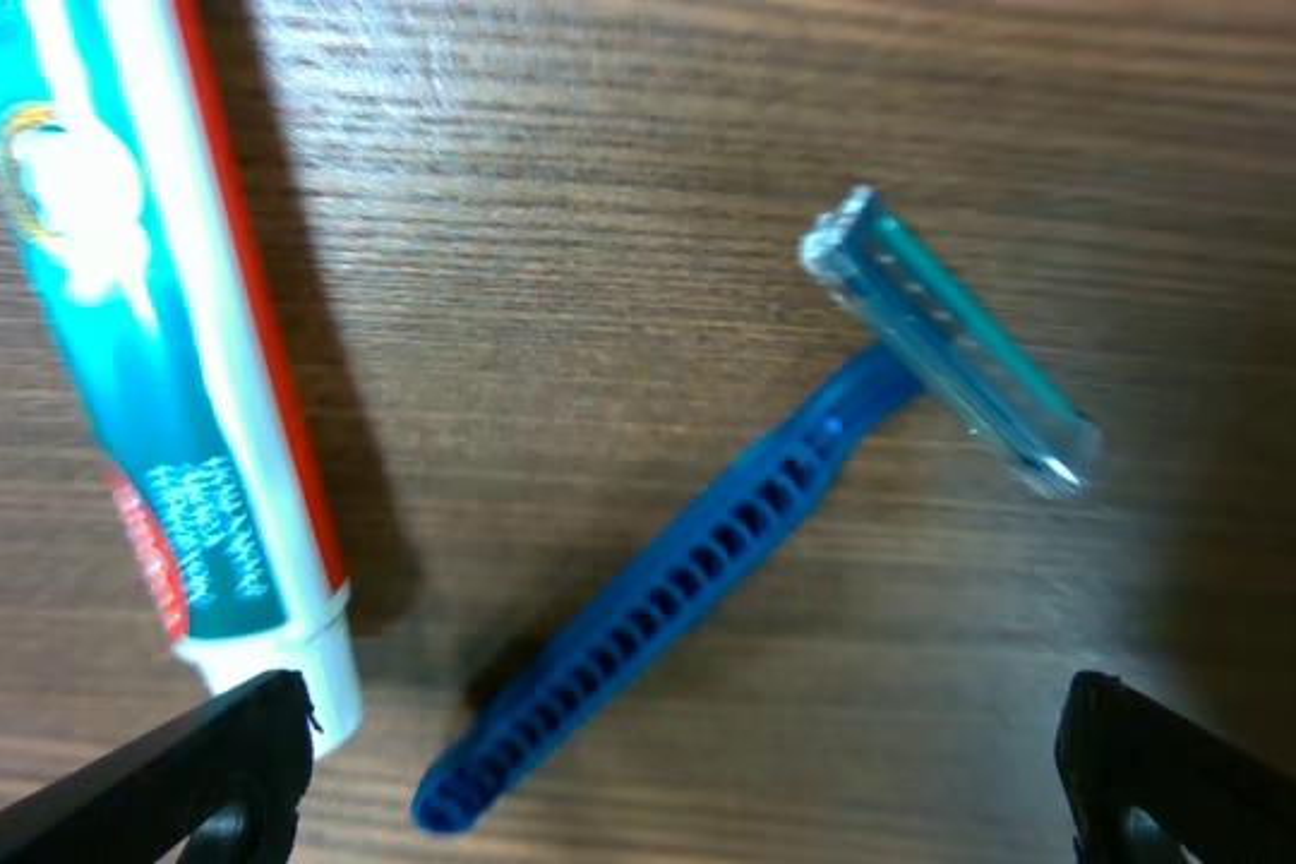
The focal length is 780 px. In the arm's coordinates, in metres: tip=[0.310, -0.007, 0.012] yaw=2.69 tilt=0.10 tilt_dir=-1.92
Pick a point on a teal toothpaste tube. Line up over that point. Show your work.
Teal toothpaste tube: pixel (82, 73)
Spot straight below the gripper: (684, 636)
Offset right in the picture ≈ -0.061 m
Offset up in the picture ≈ 0.071 m
Picture right, in the arm's axes = (cos(yaw), sin(yaw)) = (cos(2.69), sin(2.69)) = (-0.900, 0.436)
Picture up, in the arm's axes = (-sin(yaw), cos(yaw)) = (-0.436, -0.900)
Move = offset right × picture right + offset up × picture up = -0.061 × (-0.900, 0.436) + 0.071 × (-0.436, -0.900) = (0.024, -0.090) m
New position = tip + move = (0.310, -0.007) + (0.024, -0.090) = (0.334, -0.097) m
Distance to move = √(0.024² + (-0.090)²) = 0.093 m
Lined up before moving (within 0.02 m)? 0.093 ≥ 0.02, so no
